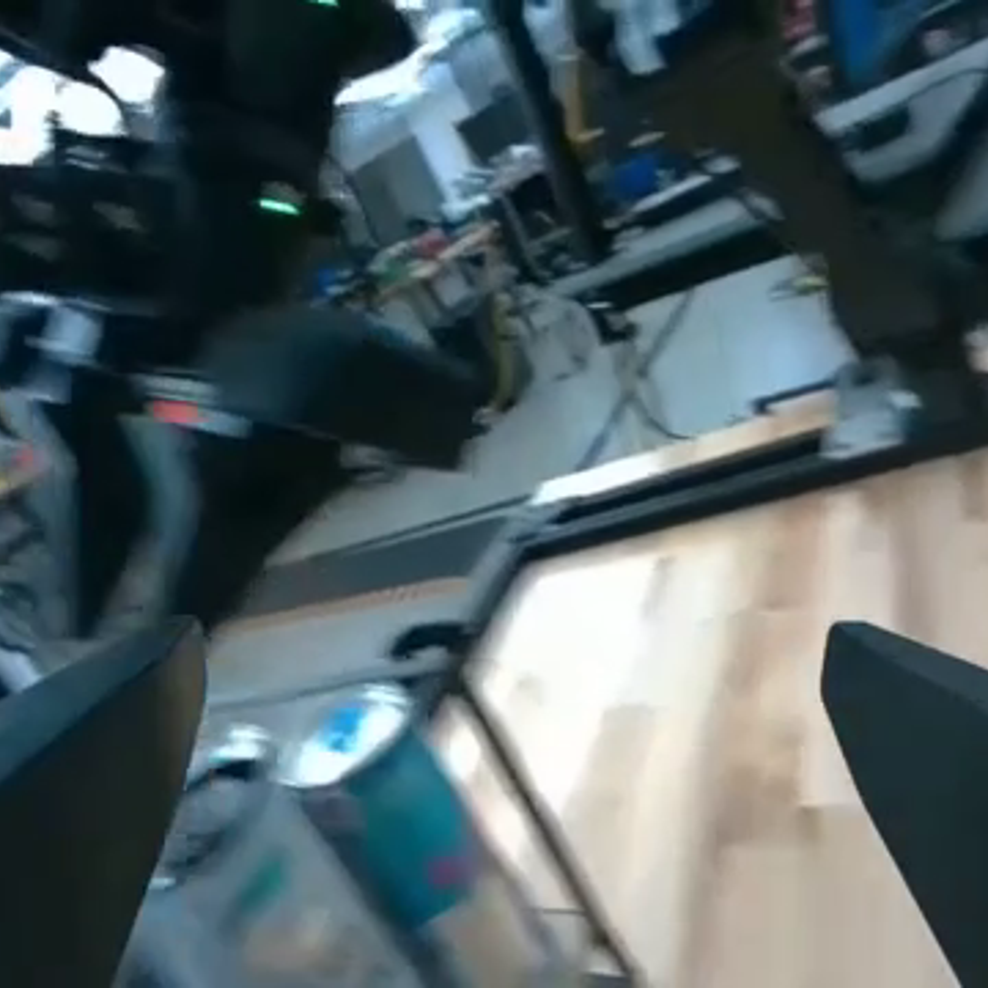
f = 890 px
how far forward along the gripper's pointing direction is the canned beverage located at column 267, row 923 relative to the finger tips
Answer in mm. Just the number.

110

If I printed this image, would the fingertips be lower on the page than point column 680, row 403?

yes

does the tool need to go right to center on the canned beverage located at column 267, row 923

no

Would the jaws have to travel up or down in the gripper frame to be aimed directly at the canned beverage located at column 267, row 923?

down

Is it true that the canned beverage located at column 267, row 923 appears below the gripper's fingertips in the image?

yes

